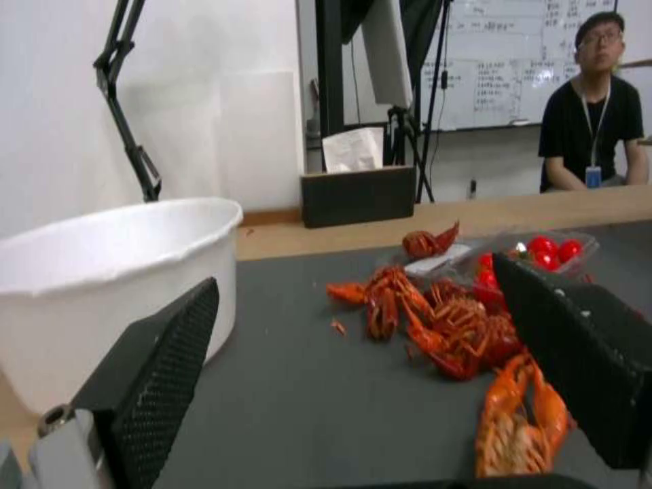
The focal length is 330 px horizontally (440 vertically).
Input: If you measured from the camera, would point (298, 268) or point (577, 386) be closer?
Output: point (577, 386)
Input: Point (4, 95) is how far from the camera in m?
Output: 0.662
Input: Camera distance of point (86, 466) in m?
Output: 0.062
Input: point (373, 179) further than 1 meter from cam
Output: no
